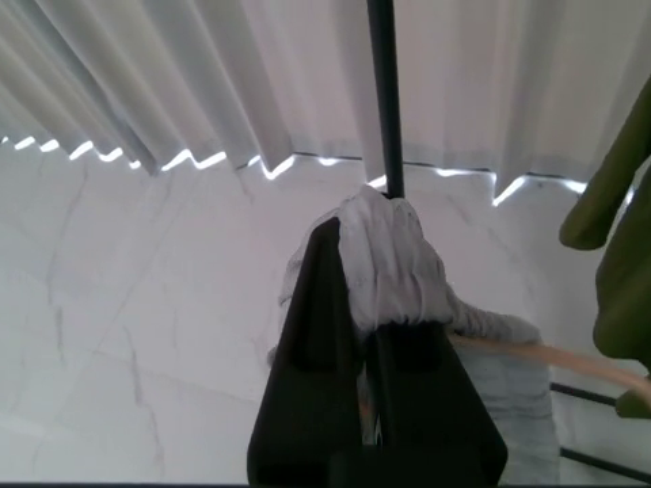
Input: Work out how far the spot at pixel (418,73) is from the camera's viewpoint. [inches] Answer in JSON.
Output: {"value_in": 49.0}
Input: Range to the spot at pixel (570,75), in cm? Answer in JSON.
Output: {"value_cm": 107.8}
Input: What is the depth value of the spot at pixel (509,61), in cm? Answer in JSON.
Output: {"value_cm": 108.7}
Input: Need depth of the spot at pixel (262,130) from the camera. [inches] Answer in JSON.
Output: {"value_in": 60.6}
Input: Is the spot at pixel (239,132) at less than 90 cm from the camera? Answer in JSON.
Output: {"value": false}
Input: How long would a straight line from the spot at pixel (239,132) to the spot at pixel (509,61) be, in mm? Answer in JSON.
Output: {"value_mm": 921}
